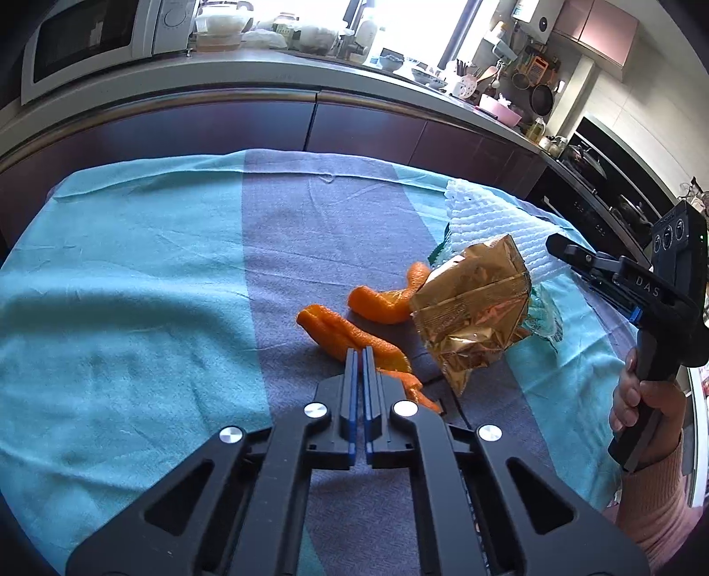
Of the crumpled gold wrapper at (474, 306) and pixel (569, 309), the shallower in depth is the crumpled gold wrapper at (474, 306).
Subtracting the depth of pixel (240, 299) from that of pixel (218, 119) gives 219 millimetres.
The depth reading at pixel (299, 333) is 143 millimetres.
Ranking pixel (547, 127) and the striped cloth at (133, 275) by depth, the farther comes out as pixel (547, 127).
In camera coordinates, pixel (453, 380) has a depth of 137 millimetres.
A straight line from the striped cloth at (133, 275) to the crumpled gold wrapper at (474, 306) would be 202 millimetres long.
